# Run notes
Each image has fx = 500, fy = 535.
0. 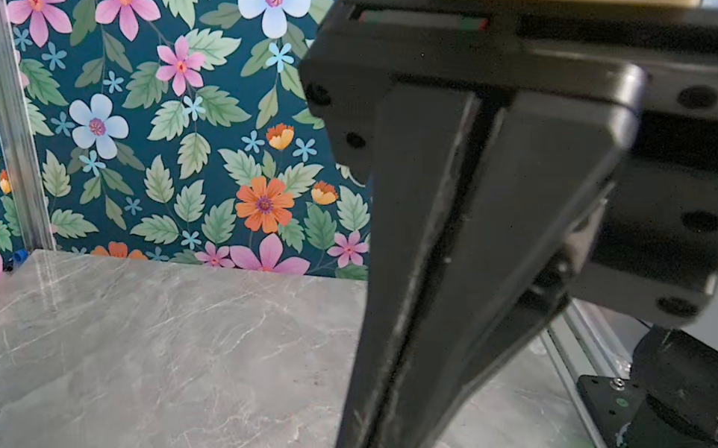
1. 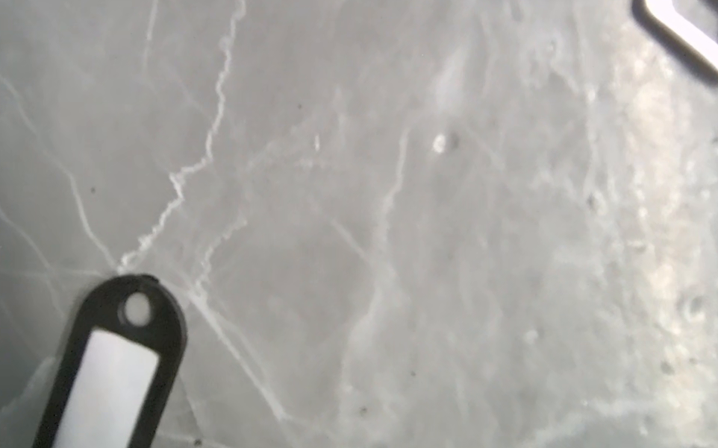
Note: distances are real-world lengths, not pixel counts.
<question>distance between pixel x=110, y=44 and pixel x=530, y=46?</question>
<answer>7.6 cm.</answer>
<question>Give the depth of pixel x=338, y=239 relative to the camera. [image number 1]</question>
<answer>9.5 cm.</answer>
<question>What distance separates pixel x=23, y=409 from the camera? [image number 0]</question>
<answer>44.1 cm.</answer>
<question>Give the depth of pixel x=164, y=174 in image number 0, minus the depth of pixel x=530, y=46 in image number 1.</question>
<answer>60.6 cm.</answer>
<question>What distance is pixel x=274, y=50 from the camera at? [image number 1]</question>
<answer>9.2 cm.</answer>
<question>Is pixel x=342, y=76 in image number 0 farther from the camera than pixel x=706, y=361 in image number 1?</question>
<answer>Yes.</answer>
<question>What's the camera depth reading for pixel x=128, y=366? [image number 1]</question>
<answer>9.0 cm.</answer>
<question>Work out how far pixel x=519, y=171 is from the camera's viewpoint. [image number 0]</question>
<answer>10.3 cm.</answer>
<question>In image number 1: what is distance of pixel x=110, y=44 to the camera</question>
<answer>8.9 cm.</answer>
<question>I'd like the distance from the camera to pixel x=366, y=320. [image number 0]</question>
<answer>10.5 cm.</answer>
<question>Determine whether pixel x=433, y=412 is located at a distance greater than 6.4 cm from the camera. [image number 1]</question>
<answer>Yes.</answer>
